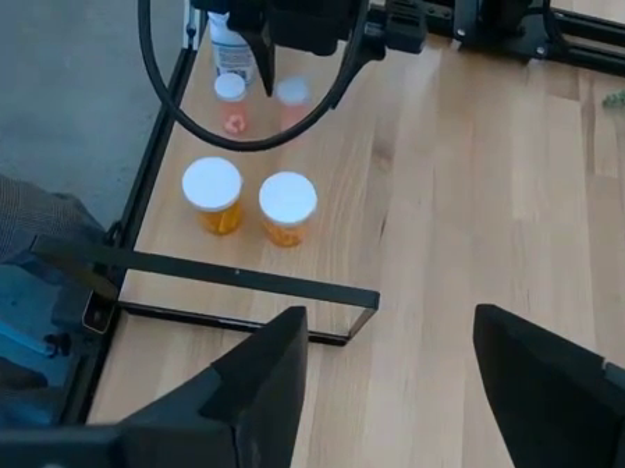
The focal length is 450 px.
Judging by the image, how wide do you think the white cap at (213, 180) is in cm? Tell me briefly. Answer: About 4.5 centimetres, judging by the image.
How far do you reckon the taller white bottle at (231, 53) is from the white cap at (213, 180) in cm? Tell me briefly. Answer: Somewhere around 14.8 centimetres.
